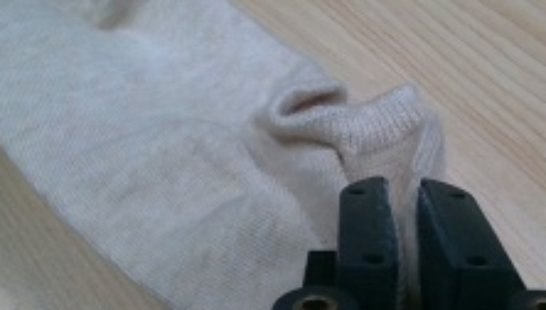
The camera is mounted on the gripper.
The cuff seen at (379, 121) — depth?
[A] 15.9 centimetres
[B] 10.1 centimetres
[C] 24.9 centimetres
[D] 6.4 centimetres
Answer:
[B] 10.1 centimetres
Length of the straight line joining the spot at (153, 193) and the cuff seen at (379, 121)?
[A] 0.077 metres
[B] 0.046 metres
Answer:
[B] 0.046 metres
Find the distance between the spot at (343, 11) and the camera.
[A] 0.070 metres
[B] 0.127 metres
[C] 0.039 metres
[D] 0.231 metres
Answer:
[D] 0.231 metres
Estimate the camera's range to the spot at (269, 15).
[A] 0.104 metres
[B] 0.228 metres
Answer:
[B] 0.228 metres
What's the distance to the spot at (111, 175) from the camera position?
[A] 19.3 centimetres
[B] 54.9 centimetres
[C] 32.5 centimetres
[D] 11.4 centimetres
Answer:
[D] 11.4 centimetres
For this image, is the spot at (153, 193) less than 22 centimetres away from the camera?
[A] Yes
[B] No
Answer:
[A] Yes
